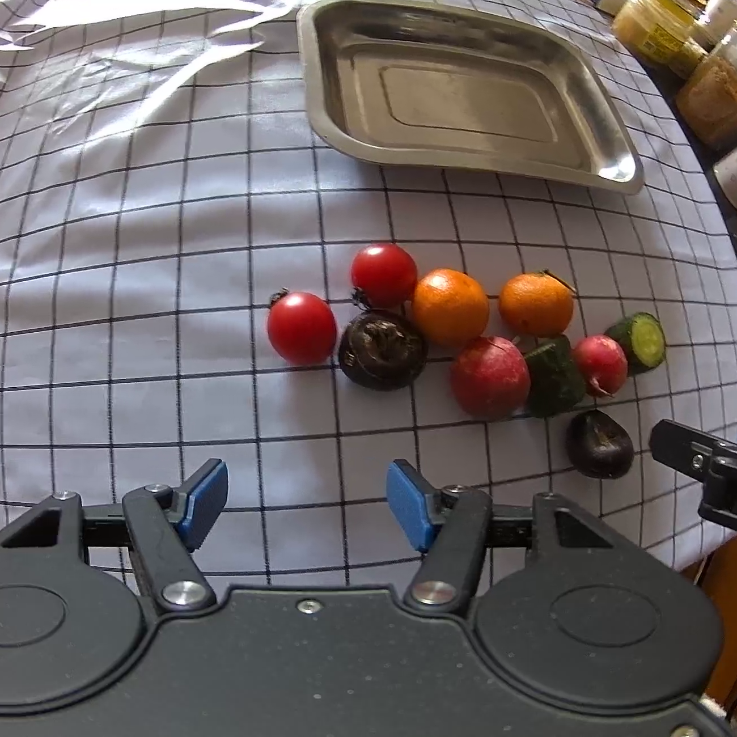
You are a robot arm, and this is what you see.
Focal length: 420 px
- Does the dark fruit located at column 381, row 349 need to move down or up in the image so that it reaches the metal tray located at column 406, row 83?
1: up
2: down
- 1
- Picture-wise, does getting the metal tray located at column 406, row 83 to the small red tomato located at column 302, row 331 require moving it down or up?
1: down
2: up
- 1
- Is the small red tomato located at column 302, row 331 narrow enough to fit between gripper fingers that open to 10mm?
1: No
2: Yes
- 1
